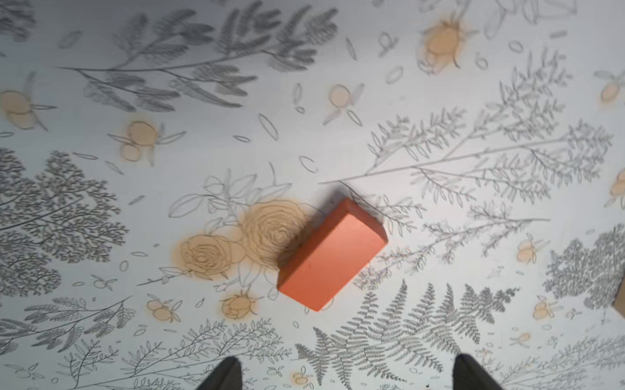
estimated depth of pixel (x=489, y=224): 6 in
pixel (x=345, y=193) / pixel (x=279, y=94) distance: 2 in
real distance pixel (x=538, y=219) to pixel (x=370, y=52): 5 in
